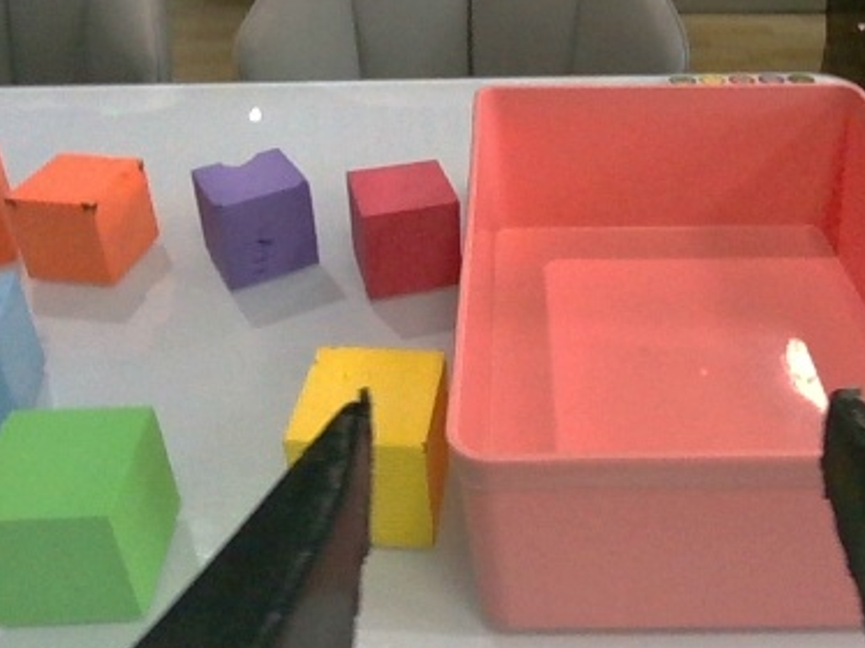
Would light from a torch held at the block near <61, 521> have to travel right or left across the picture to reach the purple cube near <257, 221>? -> right
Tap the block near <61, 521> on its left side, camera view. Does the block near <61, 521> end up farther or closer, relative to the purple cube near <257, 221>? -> closer
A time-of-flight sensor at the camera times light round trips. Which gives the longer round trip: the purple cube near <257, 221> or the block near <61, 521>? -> the purple cube
